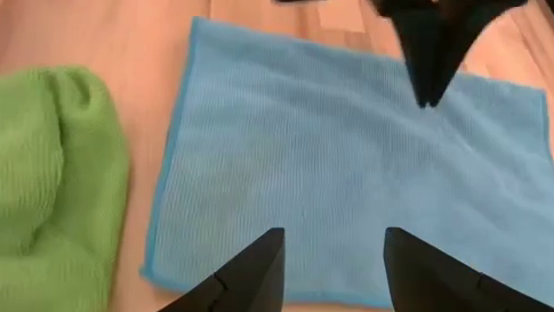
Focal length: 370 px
Q: Depth reading at the spot at [337, 226]? Reply in plain English.
A: The spot at [337, 226] sits about 22.0cm away.
Q: Need depth of the spot at [193, 29] from the camera. Reply in plain English.
A: 28.8cm.
Q: Identify whichever of the spot at [39, 276] and the spot at [435, 153] lies farther from the camera. Reply in plain English.
A: The spot at [435, 153] is further.
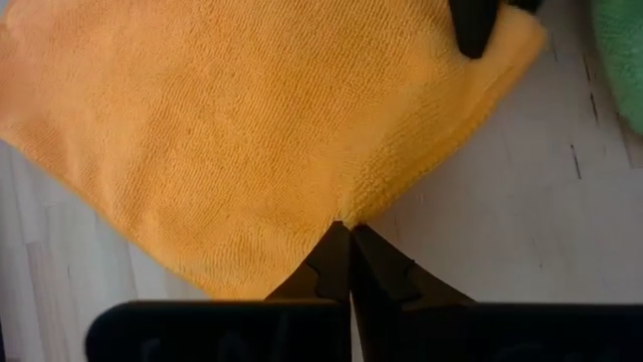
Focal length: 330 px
Q: Depth reading at the spot at [163, 50]? Reply in plain English.
A: The spot at [163, 50] sits about 17.7cm away.
Q: Need depth of the spot at [375, 187] from the camera. Reply in plain English.
A: 11.4cm.
Q: Identify whichever of the spot at [409, 88] and the spot at [79, 18] lies farther from the camera. Reply in plain English.
A: The spot at [79, 18] is further.
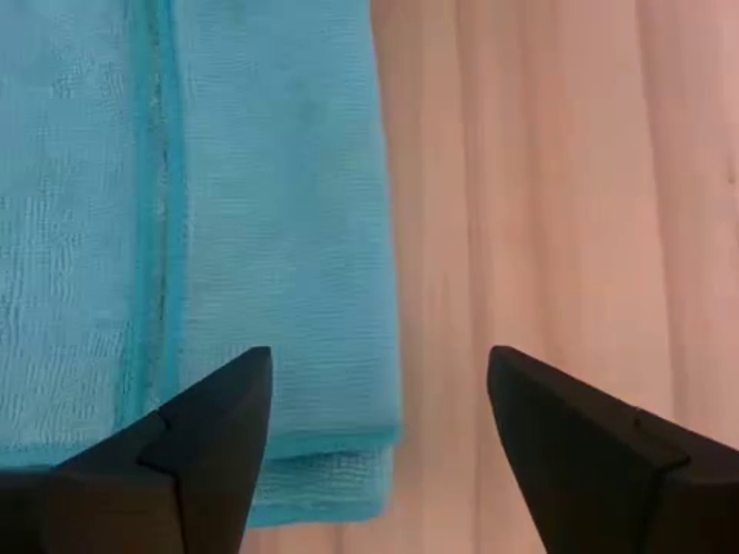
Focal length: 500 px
Q: Depth reading at the spot at [417, 230]? Reply in plain English.
A: The spot at [417, 230] sits about 15.2cm away.
Q: Need depth of the spot at [688, 105] from the camera. Reply in plain English.
A: 15.8cm.
Q: Identify whichever of the spot at [644, 213] and the spot at [636, 487] lies farther from the camera. Reply in plain English.
A: The spot at [644, 213] is further.
